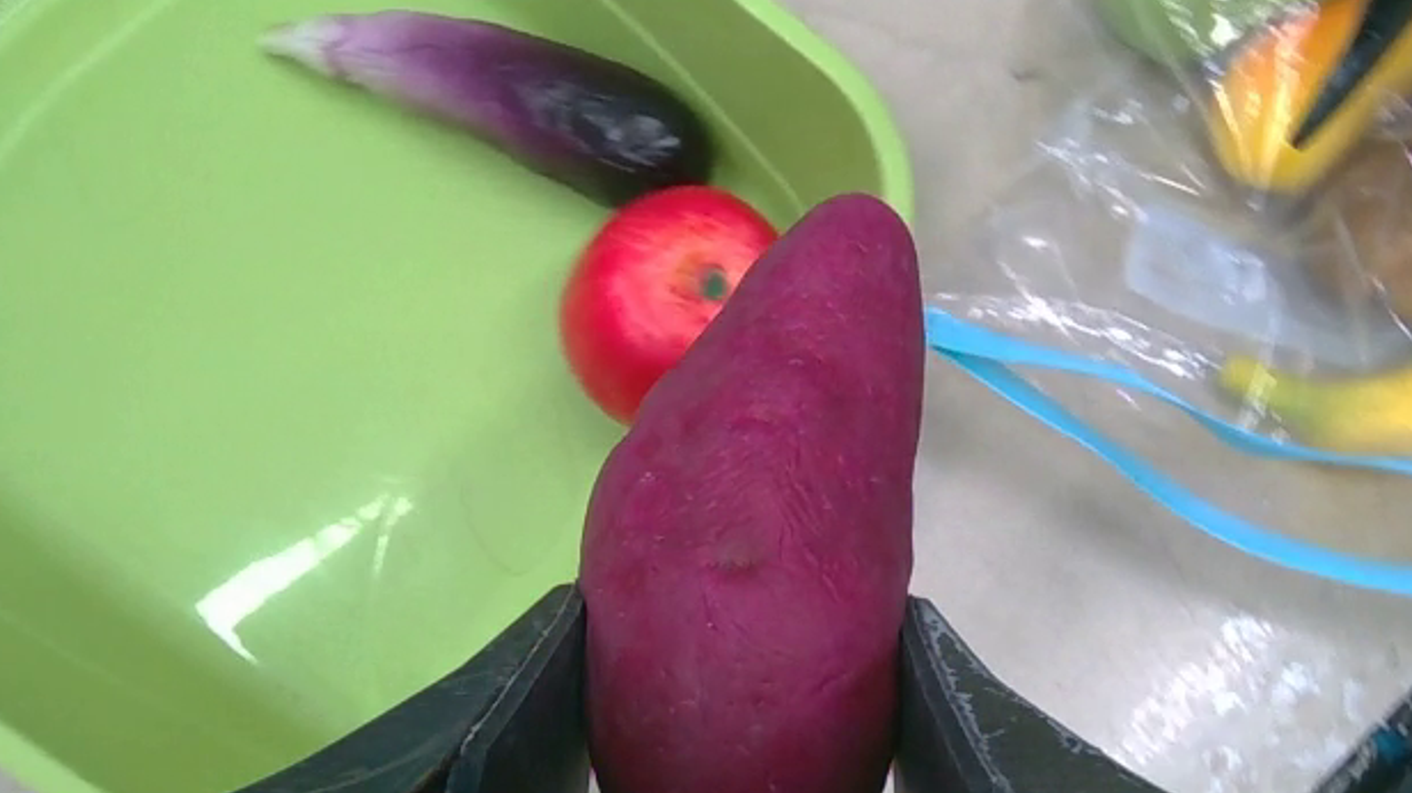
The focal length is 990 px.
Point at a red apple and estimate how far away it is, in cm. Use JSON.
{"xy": [659, 294], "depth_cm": 27.3}
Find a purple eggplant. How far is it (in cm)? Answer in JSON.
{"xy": [505, 85], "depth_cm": 32.1}
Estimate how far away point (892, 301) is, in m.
0.15
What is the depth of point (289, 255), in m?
0.34
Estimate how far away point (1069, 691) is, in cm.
32.8
